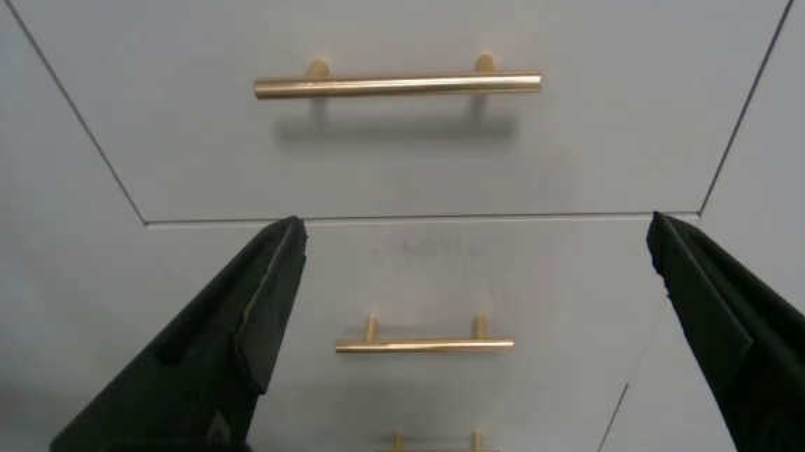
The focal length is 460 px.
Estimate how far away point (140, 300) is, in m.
0.377
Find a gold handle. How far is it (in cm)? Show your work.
Position in the image: (486, 80)
Endpoints: (255, 80), (539, 72)
Apparent span = √((539 - 255)² + (80 - 72)²) = 284 px
True span ≈ 13.8 cm
Distance = focal length × true span / apparent span = 460 × 13.8 / 284 = 22.4 cm
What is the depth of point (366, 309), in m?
0.387
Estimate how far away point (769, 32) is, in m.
0.235
